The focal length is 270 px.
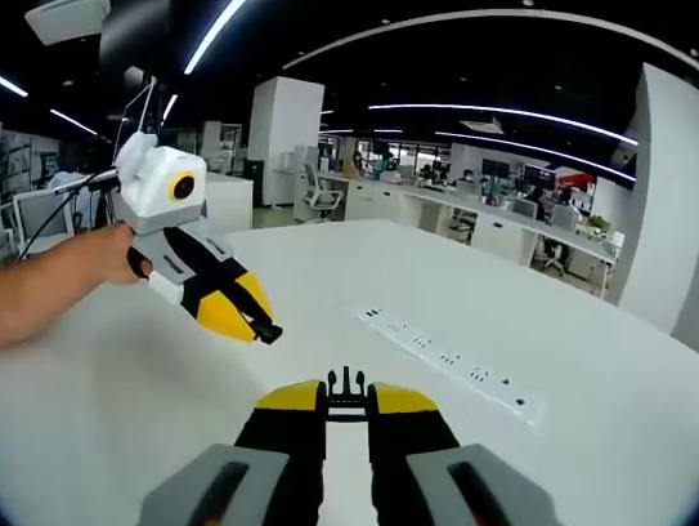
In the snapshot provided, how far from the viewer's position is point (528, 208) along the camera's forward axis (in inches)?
124.19

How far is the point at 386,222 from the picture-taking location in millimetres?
1002

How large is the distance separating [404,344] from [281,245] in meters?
0.402

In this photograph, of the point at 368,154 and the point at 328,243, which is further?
the point at 368,154

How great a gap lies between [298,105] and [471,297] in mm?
4980

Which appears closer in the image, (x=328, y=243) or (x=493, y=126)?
(x=328, y=243)

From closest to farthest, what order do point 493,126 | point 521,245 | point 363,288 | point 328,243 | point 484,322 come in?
point 484,322 < point 363,288 < point 328,243 < point 521,245 < point 493,126

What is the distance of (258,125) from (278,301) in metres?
5.147

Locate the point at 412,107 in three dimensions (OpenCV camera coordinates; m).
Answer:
(1.214, -2.988, 4.526)

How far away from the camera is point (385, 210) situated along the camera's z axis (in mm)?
2733

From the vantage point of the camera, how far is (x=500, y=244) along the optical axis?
6.291ft

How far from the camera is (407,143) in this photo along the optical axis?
4852 millimetres

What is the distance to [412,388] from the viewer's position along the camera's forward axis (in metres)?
0.247

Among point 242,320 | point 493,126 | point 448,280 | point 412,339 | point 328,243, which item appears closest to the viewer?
point 242,320

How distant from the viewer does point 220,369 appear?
238 millimetres

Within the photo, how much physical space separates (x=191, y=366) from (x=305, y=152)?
3.967 meters

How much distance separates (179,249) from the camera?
0.675 feet

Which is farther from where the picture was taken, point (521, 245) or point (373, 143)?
point (373, 143)

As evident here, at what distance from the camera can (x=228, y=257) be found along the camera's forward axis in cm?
23.8

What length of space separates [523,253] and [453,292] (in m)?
1.991

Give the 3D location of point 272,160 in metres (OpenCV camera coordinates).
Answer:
(-1.350, -1.800, 4.404)

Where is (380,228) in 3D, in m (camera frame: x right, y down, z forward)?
(0.101, -0.112, 0.884)

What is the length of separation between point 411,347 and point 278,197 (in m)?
4.715
